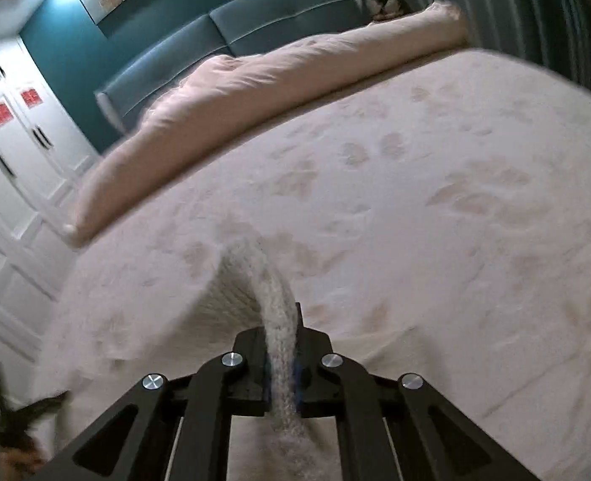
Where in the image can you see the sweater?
(278, 299)

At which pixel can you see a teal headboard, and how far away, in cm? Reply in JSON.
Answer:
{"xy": [240, 30], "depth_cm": 117.8}

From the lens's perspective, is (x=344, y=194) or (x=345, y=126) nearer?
(x=344, y=194)

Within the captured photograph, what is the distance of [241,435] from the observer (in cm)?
15.8

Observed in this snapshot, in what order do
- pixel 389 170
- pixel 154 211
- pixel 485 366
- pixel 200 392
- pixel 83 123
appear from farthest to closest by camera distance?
pixel 83 123 > pixel 154 211 > pixel 389 170 > pixel 485 366 > pixel 200 392

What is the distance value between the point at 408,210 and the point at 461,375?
0.181 m

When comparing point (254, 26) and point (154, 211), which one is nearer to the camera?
point (154, 211)

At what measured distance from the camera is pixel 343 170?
366 mm

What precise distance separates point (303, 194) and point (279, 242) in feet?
0.289

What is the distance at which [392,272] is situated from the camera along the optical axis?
0.227m

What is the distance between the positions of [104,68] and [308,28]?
4.811 ft

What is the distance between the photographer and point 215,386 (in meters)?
0.062

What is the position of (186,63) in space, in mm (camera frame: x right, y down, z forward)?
(-675, -1131, 1256)

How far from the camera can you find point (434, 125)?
345 millimetres

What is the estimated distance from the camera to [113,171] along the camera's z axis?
0.688 meters

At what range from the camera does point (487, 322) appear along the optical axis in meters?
0.154

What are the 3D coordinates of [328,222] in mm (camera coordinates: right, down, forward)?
(39, -22, 308)

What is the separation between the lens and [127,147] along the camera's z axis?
0.674 metres

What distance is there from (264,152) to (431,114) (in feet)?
1.134
